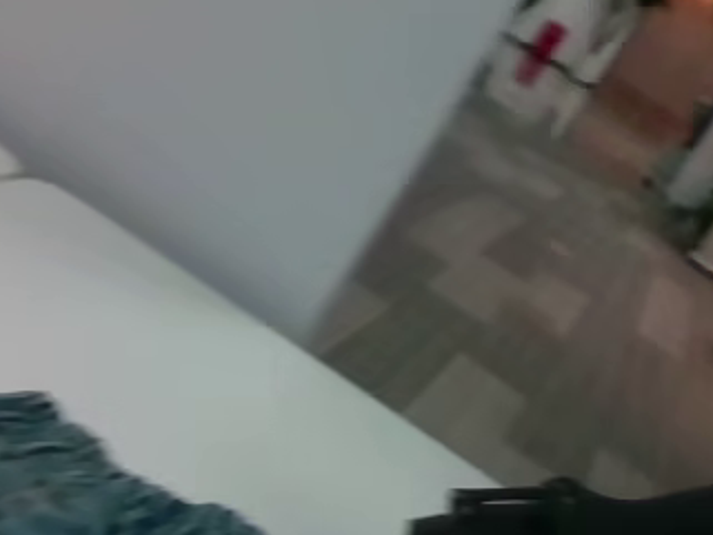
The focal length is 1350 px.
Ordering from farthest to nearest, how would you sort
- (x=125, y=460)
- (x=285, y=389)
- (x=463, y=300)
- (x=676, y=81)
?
(x=676, y=81), (x=463, y=300), (x=285, y=389), (x=125, y=460)

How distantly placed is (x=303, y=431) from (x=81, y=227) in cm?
19.6

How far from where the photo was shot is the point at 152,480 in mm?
571

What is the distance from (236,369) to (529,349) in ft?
8.810

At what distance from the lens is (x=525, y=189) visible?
515.7 centimetres

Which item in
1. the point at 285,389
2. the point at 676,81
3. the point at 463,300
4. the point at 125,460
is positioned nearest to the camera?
the point at 125,460

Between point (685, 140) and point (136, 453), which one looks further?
point (685, 140)

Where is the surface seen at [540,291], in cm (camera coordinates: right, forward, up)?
(53.8, 393.8, -7.1)

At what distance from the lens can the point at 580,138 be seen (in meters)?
5.589

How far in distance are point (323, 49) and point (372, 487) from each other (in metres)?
0.270

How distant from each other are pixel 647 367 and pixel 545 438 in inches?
42.02

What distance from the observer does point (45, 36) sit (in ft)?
2.781

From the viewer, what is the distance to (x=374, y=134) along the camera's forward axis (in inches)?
31.65

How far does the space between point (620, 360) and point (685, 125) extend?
1994 mm

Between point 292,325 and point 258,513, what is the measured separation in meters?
0.253

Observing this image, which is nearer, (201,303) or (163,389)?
(163,389)

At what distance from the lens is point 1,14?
853 mm

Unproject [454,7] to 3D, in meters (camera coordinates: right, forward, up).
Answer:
(0.056, 0.781, 0.147)

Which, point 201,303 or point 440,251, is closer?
point 201,303

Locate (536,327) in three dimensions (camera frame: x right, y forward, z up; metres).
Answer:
(0.477, 3.571, -0.159)

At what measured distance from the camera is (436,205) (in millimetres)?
4210

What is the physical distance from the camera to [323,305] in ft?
2.729

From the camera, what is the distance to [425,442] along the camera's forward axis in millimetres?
780
